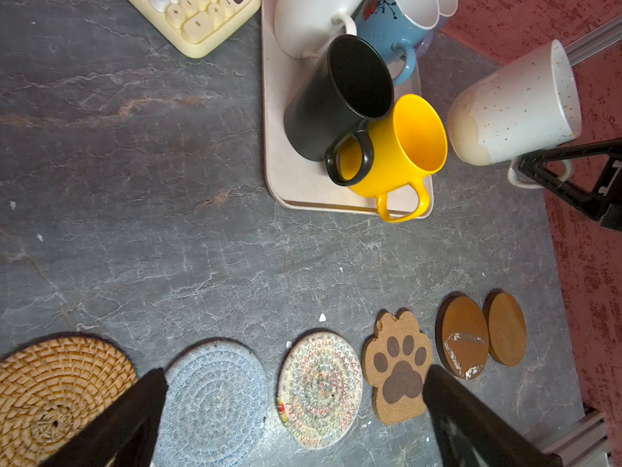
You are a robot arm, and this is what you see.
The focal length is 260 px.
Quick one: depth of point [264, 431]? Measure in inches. About 10.1 in from the camera.
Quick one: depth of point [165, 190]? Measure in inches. About 9.6 in from the camera.
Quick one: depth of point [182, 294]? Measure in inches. About 9.3 in from the camera.
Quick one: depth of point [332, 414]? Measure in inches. About 11.3 in from the camera.
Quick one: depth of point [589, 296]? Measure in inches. About 24.1 in from the camera.
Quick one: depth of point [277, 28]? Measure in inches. About 12.3 in from the camera.
